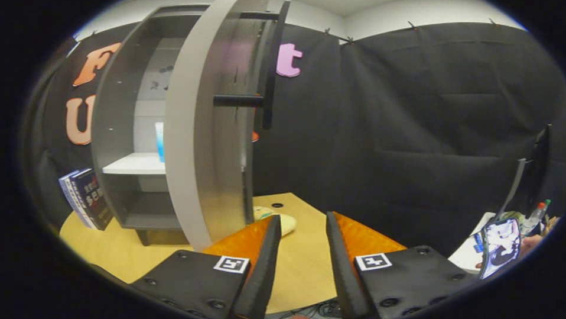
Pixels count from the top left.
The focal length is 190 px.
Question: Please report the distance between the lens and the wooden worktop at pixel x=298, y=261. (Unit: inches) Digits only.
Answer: 19.3

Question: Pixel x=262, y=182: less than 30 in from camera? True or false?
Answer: false

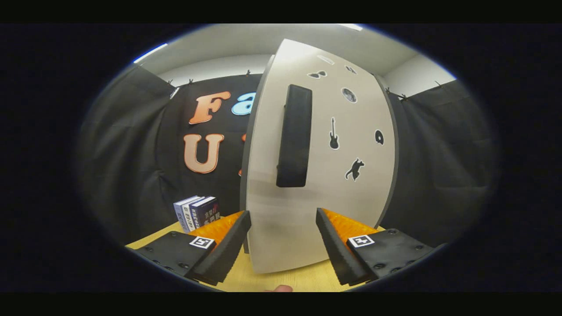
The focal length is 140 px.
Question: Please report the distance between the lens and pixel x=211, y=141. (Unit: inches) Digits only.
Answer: 33.9

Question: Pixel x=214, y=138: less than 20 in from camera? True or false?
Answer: false

